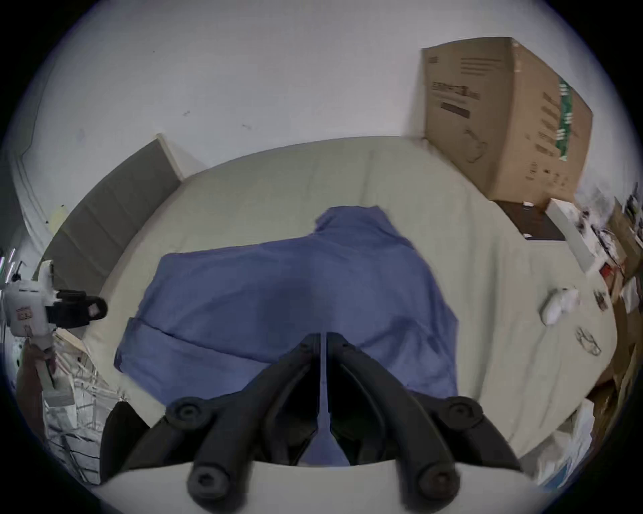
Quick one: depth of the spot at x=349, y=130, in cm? 81.6 cm from the camera.
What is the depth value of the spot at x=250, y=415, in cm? The spot at x=250, y=415 sits about 4.2 cm away.
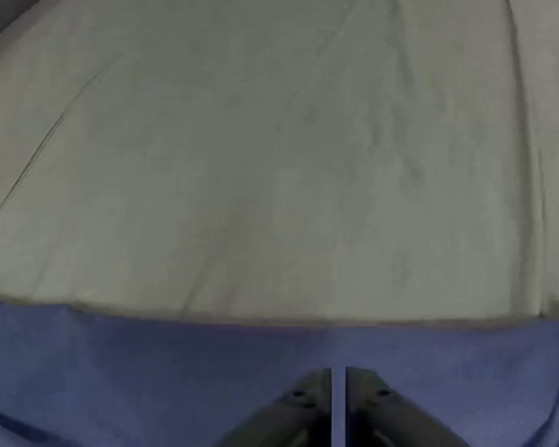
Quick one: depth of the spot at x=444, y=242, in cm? 23.5 cm from the camera.
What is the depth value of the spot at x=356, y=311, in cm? The spot at x=356, y=311 sits about 22.2 cm away.
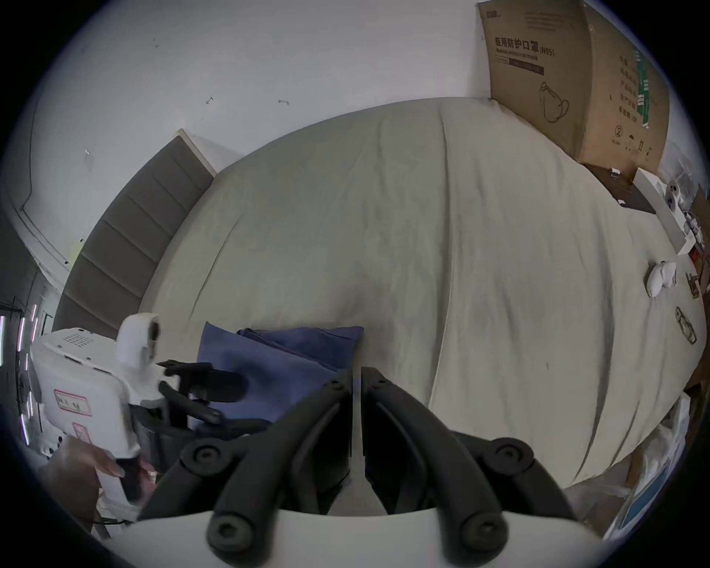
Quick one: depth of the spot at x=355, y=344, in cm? 22.9 cm from the camera.
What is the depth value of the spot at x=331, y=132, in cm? The spot at x=331, y=132 sits about 62.2 cm away.
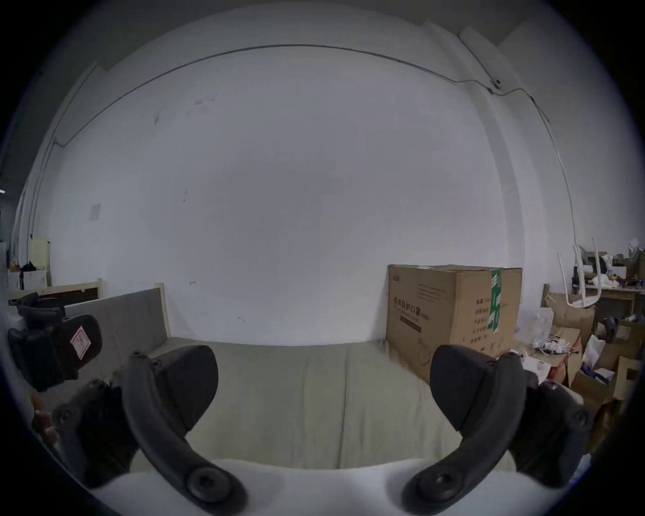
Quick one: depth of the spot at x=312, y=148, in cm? 111.5 cm from the camera.
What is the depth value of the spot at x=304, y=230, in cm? The spot at x=304, y=230 sits about 111.6 cm away.
